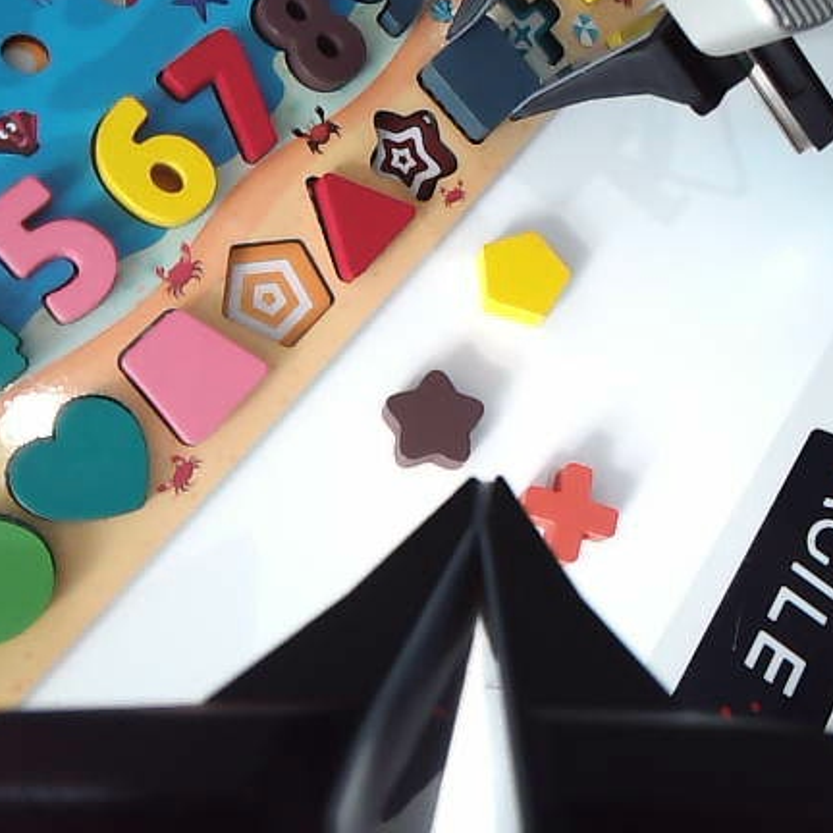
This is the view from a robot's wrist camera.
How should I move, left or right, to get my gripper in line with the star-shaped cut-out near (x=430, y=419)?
left
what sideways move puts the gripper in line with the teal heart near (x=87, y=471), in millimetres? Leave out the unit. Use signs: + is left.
124
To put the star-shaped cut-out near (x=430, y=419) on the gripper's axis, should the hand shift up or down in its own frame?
down
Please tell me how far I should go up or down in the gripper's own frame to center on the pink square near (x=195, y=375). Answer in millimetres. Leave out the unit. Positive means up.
-40
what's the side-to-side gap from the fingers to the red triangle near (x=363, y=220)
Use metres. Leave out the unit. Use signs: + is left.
0.059
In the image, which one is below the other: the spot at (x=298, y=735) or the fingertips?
the spot at (x=298, y=735)
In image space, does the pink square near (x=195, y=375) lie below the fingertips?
no
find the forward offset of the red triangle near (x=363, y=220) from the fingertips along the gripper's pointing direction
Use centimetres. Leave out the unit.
17.4
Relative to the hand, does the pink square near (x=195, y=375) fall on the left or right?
left
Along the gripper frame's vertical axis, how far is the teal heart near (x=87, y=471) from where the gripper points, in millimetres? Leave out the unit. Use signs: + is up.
-57
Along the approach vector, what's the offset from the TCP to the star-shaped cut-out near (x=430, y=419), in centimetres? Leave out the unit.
13.9
